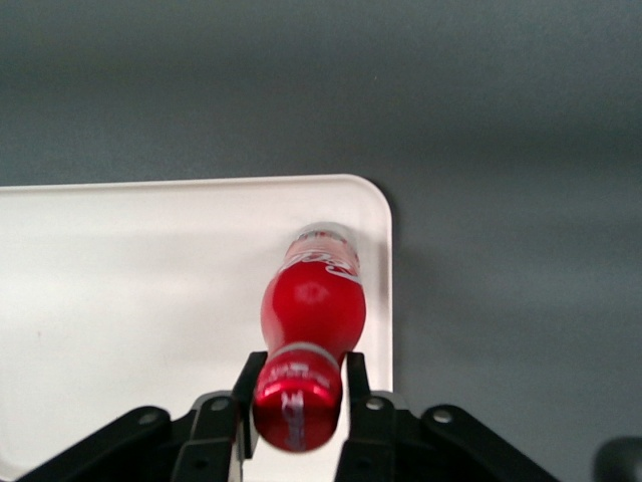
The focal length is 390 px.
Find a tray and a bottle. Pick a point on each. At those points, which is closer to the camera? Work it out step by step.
Tray: pixel (134, 281), depth ≈ 31.8 cm
Bottle: pixel (313, 306), depth ≈ 16.4 cm
Depths: 16.4 < 31.8
Answer: bottle
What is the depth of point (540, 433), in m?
0.301
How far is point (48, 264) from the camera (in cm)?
32.5
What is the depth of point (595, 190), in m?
0.272
